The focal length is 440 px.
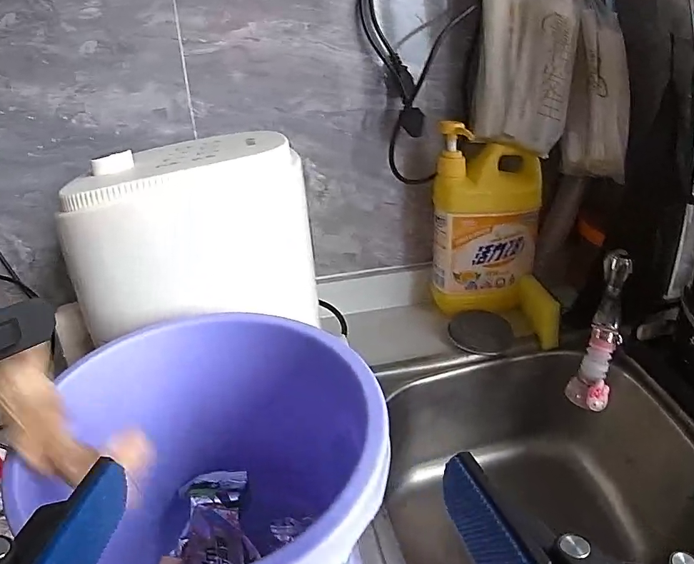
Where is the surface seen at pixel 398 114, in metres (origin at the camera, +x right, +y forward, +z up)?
(0.067, 0.507, 0.204)

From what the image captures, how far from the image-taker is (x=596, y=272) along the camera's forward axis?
538 millimetres

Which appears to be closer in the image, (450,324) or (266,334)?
(266,334)

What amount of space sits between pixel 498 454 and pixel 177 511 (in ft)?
1.357

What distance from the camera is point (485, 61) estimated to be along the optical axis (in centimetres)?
44.4

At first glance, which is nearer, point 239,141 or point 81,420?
point 81,420

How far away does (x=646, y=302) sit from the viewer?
47.1 cm

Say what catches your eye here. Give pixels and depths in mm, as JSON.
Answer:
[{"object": "yellow detergent bottle", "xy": [487, 225], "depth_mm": 503}, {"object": "purple plastic basin", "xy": [340, 375], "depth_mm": 230}, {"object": "steel sink", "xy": [555, 461], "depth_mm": 508}]

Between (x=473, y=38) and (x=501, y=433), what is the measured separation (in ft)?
1.639

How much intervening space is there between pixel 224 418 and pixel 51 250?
14.37 inches

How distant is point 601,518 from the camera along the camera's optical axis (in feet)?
1.359

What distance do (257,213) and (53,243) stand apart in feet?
1.146

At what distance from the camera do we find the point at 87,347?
0.386 m

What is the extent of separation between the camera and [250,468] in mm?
302

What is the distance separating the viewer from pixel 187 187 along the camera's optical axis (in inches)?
10.51

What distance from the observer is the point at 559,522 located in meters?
0.436

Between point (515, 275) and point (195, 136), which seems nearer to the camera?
point (195, 136)

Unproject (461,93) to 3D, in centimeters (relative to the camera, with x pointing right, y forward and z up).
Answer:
(14.9, 50.5, 23.8)
